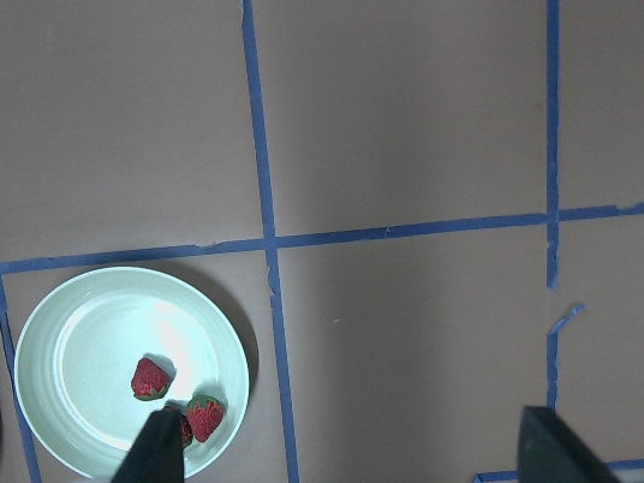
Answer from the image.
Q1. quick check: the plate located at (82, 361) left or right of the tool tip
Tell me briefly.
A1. My answer: left.

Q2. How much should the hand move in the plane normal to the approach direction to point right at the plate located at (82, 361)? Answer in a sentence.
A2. Shift 216 millimetres left and 94 millimetres down.

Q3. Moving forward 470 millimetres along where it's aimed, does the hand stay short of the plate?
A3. No.

